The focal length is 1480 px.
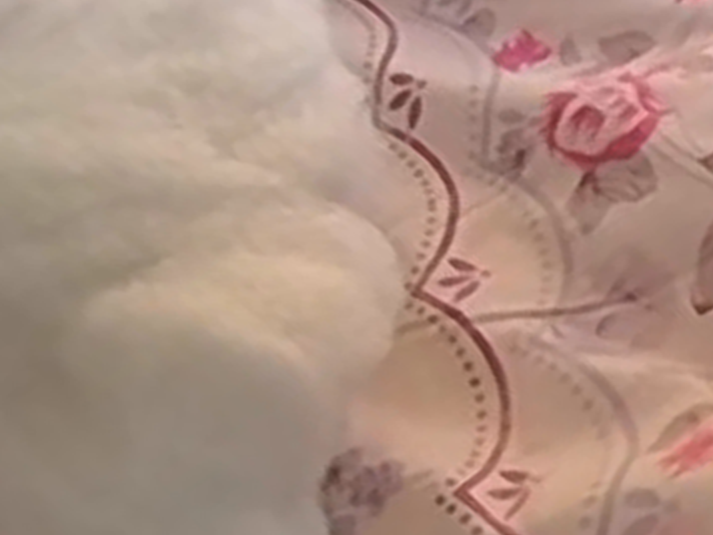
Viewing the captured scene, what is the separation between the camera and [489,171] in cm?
42.9

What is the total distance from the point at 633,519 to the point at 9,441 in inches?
5.53

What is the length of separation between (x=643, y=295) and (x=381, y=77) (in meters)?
0.118

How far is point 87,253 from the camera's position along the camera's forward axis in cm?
33.9

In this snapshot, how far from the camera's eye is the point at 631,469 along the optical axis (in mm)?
328

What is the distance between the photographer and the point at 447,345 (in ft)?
1.266

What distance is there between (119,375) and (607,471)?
0.365 feet

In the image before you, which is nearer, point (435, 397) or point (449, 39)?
point (435, 397)

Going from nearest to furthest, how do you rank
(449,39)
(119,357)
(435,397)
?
1. (119,357)
2. (435,397)
3. (449,39)

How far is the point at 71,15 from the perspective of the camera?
16.57 inches

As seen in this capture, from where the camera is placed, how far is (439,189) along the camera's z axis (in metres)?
0.433

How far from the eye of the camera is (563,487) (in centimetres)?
33.5

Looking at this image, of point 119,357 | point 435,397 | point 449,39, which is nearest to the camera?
point 119,357

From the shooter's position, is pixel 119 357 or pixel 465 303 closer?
pixel 119 357

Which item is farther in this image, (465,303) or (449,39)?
(449,39)

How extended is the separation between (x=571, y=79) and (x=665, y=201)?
60mm

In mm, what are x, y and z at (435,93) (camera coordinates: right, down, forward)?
(24, -52, 446)

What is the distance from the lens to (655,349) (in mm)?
372

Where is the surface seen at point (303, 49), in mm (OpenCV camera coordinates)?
(-15, -61, 423)

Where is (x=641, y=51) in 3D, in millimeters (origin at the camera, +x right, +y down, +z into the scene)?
(84, -64, 440)

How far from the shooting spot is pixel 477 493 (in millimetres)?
342

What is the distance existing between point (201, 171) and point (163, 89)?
0.039m

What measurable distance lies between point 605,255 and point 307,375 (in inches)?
4.24
